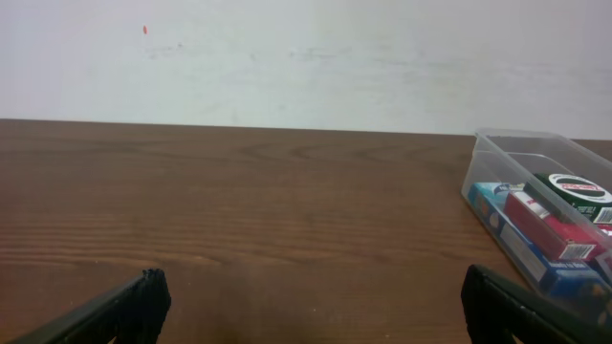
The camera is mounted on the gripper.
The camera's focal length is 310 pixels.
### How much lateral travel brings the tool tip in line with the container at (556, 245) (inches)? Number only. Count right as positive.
+9.5

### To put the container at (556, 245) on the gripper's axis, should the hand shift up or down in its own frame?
down

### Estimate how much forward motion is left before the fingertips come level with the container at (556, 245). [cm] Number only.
17.0

